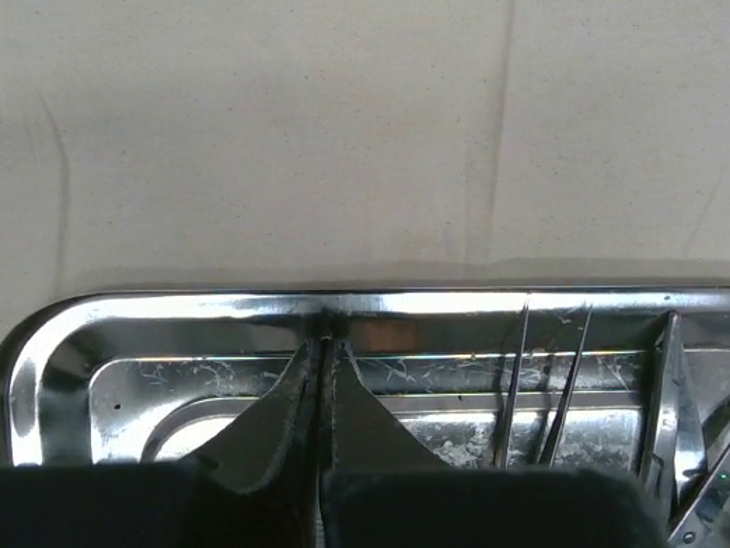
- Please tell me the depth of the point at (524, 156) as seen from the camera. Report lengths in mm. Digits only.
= 152
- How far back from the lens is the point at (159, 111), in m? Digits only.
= 0.146
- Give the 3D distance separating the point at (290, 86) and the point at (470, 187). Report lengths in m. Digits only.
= 0.057
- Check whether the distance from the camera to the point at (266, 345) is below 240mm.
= yes
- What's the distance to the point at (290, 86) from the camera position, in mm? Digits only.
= 147
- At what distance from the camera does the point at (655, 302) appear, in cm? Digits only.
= 15.5
